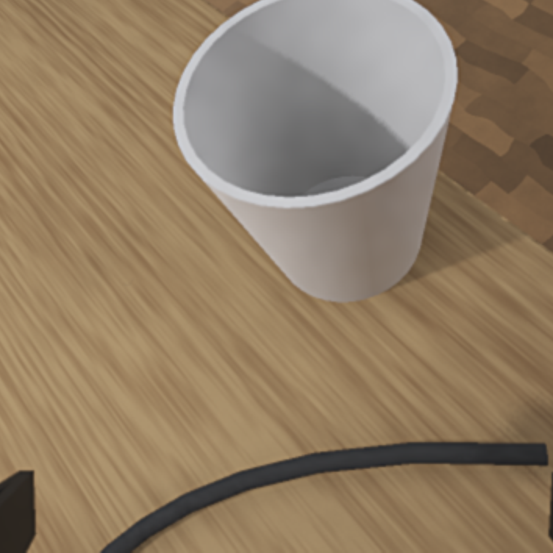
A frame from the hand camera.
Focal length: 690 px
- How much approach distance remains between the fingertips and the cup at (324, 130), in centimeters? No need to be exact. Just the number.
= 12
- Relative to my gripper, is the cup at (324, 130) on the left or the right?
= right
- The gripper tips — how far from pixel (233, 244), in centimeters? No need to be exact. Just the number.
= 15
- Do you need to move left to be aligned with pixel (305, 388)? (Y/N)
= N
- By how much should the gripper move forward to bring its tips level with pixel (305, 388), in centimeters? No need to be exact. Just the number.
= 10
